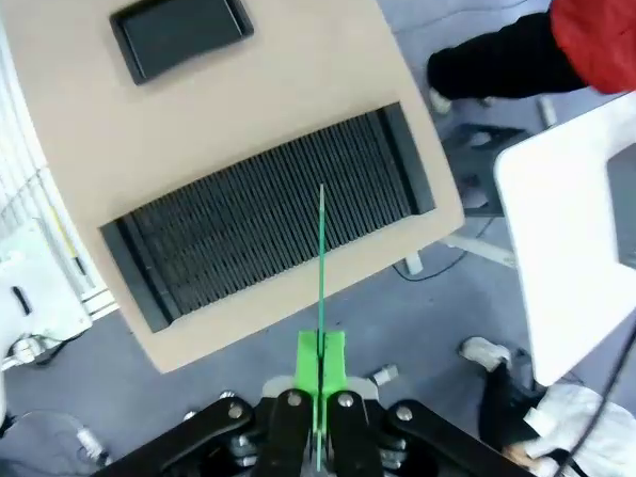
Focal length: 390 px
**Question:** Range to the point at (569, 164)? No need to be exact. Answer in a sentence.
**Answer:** The depth of the point at (569, 164) is 71 cm.

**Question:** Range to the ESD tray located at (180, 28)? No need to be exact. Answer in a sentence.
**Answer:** The depth of the ESD tray located at (180, 28) is 50 cm.

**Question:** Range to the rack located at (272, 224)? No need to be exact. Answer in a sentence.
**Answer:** The depth of the rack located at (272, 224) is 56 cm.

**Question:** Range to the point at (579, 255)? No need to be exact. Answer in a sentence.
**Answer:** The depth of the point at (579, 255) is 76 cm.

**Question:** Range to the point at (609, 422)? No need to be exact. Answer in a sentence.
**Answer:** The depth of the point at (609, 422) is 116 cm.

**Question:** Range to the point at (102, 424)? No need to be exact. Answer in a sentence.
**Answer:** The depth of the point at (102, 424) is 146 cm.

